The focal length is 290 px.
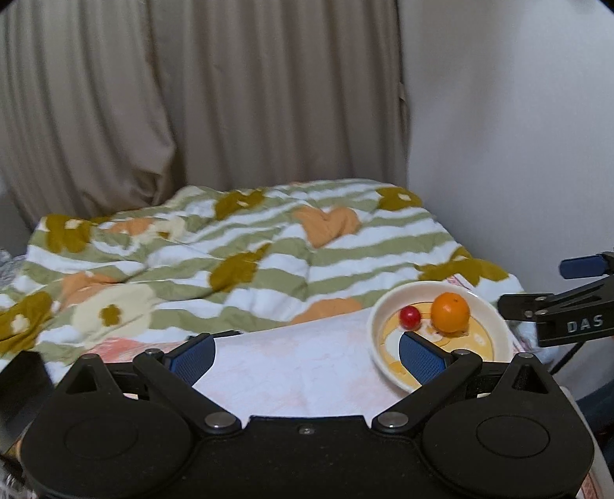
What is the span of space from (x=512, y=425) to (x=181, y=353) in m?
0.117

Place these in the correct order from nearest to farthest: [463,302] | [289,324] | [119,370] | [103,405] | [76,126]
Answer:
[103,405]
[119,370]
[463,302]
[289,324]
[76,126]

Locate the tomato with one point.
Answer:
(409,316)

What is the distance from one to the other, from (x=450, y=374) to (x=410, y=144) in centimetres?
137.8

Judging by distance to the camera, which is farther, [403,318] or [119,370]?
[403,318]

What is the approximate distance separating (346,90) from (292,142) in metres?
0.370

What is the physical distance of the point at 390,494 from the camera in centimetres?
3.6

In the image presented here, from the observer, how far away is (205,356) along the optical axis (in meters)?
0.126

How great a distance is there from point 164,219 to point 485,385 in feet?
3.842

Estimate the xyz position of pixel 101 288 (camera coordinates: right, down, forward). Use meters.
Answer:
(-0.615, 0.105, 0.714)

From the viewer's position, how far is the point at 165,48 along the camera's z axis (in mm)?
954

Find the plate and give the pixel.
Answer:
(500, 329)

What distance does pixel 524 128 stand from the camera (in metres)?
0.612

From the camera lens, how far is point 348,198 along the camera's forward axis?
3.691 ft

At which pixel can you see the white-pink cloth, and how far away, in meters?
[292, 361], 0.351 meters

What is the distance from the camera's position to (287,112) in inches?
48.66

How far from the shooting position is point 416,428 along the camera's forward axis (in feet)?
0.187

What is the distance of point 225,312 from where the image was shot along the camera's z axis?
61.9 cm

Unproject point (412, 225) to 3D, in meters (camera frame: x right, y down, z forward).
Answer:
(0.348, -0.082, 0.929)

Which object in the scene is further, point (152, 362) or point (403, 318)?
point (403, 318)
